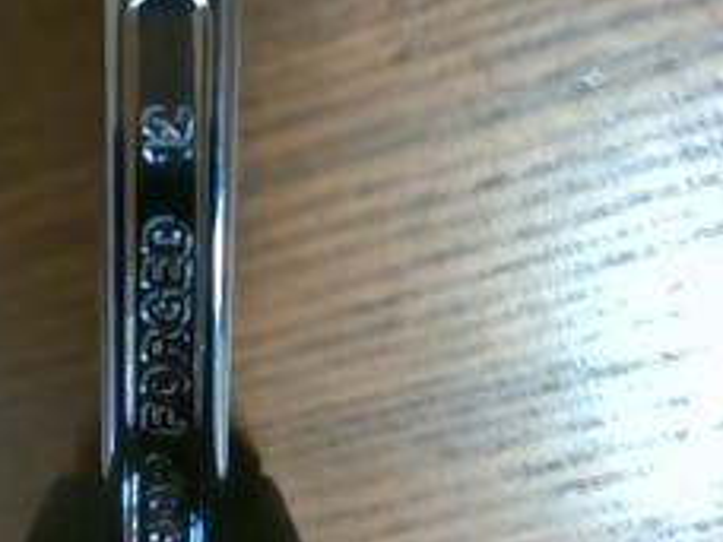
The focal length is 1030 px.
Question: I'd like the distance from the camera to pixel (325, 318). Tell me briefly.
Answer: The camera is separated from pixel (325, 318) by 3.6 inches.

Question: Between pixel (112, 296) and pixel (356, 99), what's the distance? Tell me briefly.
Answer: A straight line from pixel (112, 296) to pixel (356, 99) would be 1.1 inches long.

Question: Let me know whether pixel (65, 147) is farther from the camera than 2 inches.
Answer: Yes.

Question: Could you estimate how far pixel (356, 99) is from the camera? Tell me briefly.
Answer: The camera sees pixel (356, 99) at a depth of 3.3 inches.

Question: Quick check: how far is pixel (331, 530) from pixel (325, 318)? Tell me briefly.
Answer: From pixel (331, 530) to pixel (325, 318) it is 0.9 inches.

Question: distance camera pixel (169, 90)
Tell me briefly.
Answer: The depth of pixel (169, 90) is 3.1 inches.

